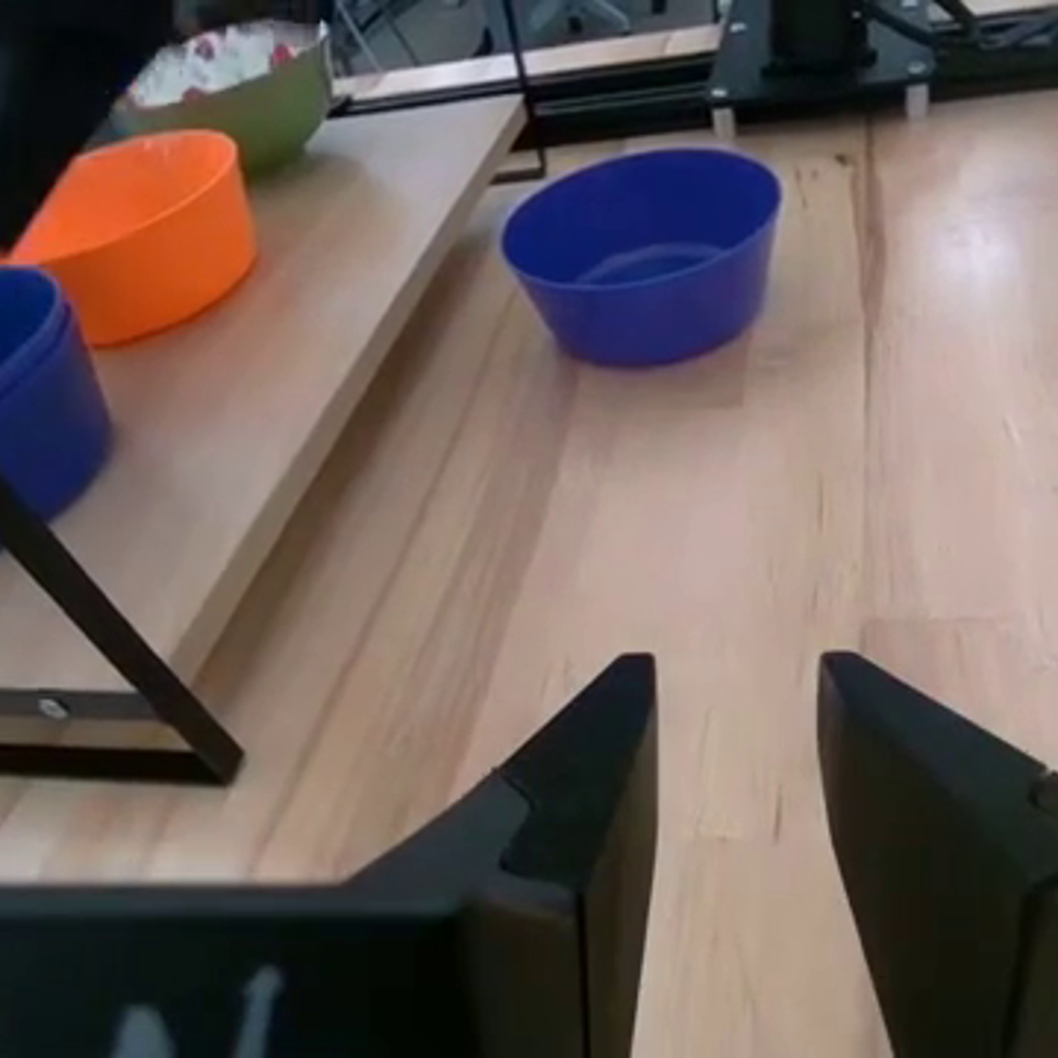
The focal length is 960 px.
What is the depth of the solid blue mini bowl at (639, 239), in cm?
42.1
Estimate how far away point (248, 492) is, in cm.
30.9
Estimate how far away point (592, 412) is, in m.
0.383
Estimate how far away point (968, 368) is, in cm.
36.1
